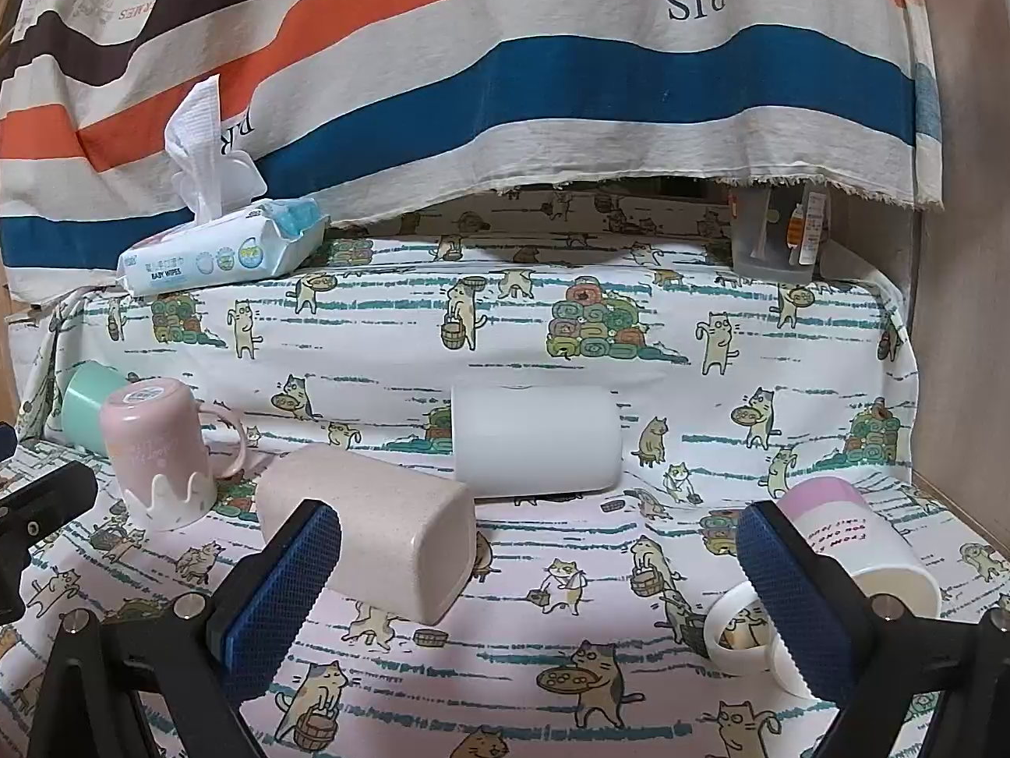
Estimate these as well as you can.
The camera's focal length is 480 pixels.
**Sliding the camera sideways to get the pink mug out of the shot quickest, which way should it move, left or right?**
right

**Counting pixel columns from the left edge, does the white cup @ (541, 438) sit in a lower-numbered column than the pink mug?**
no

